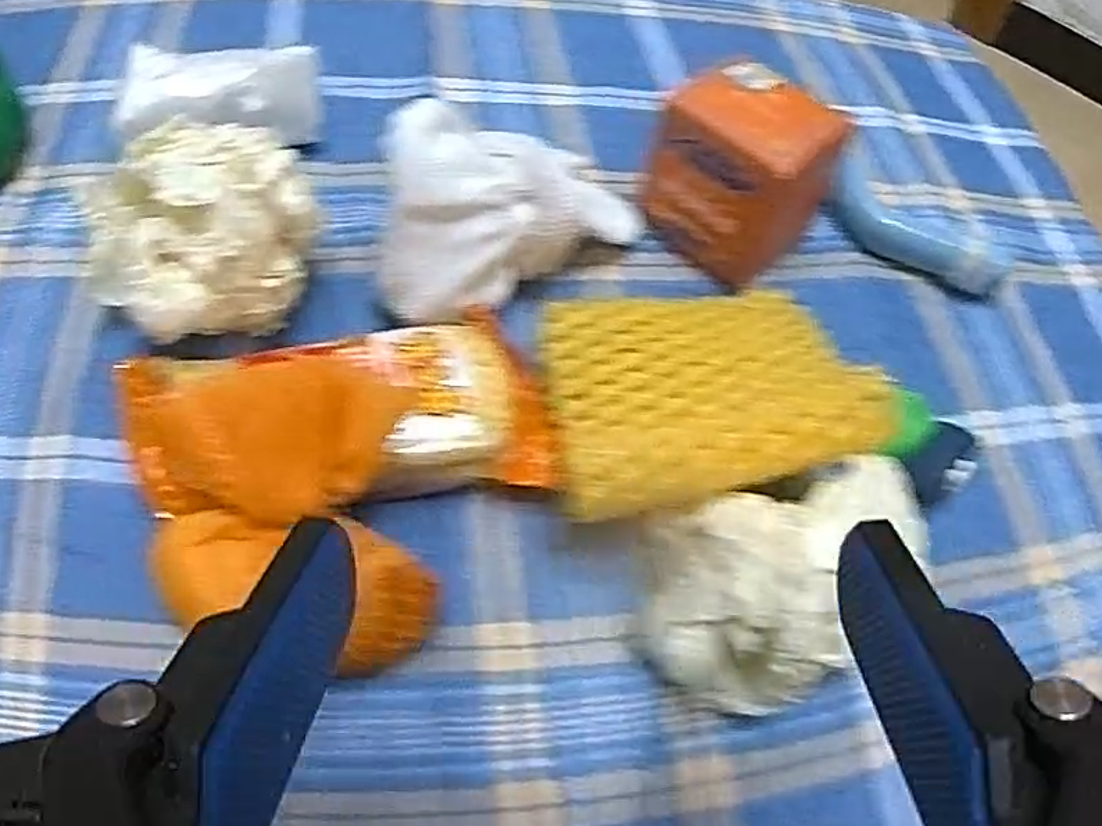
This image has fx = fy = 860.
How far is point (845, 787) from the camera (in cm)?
17.1
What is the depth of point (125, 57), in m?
0.282
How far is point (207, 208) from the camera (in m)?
0.186
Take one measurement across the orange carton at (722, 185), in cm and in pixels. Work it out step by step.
Physical span: about 6.4 cm
Edges: (678, 254), (790, 82)
Apparent span = sqrt((790 - 678)^2 + (254 - 82)^2) = 205 px
